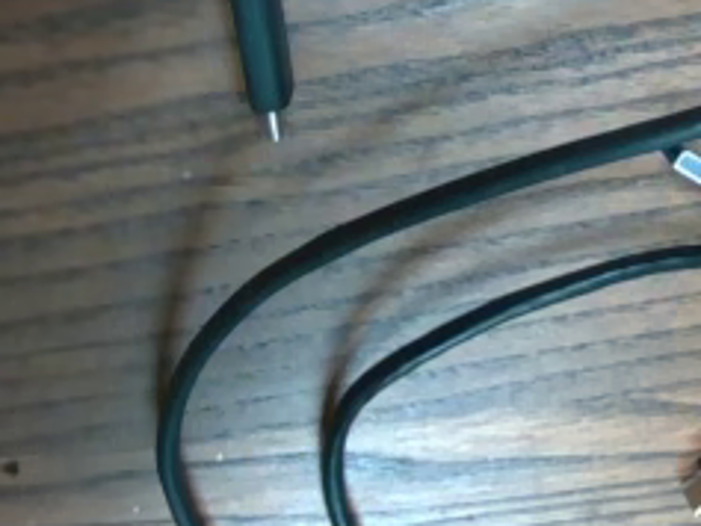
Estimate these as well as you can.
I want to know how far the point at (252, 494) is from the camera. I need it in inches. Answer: About 8.1 in.
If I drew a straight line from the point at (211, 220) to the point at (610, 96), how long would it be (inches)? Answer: Close to 3.0 in.
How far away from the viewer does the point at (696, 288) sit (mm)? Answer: Maybe 193 mm.
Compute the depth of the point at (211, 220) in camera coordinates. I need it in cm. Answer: The camera is 18.2 cm from the point at (211, 220).
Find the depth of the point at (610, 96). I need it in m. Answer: Its depth is about 0.175 m.
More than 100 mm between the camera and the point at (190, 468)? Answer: Yes.
